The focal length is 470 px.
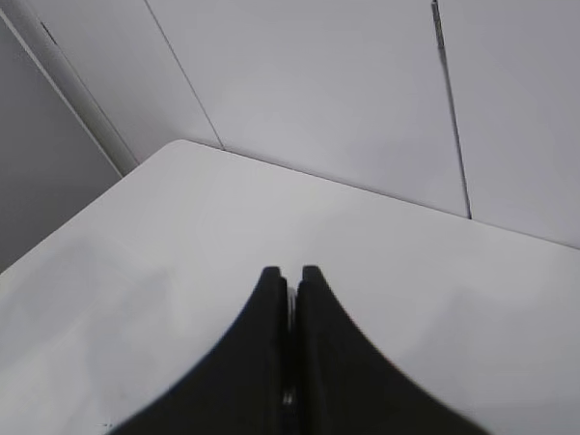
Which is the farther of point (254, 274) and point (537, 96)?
point (254, 274)

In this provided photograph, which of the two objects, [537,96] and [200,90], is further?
[200,90]

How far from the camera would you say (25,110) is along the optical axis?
3.013 feet

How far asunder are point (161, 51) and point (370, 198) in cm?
32.6

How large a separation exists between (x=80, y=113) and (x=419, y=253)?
848mm

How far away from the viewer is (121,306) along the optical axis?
1.797ft

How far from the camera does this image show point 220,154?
0.728 m

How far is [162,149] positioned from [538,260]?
0.622 meters

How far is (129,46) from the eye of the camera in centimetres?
64.8

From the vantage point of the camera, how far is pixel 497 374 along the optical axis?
0.340 metres

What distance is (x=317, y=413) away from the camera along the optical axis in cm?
6.4

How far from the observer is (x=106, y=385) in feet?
1.530

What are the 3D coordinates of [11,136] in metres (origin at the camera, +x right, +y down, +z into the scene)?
(-0.533, -0.155, 0.913)

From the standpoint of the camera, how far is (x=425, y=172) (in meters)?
0.436

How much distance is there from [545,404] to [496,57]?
8.92 inches

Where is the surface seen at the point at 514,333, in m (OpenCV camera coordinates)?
(0.167, 0.086, 0.356)

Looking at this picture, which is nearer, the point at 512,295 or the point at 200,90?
the point at 512,295

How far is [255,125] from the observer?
583mm

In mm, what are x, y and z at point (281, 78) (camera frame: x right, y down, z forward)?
(-9, -141, 475)

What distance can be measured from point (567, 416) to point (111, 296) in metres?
0.470

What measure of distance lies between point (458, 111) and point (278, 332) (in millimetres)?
314
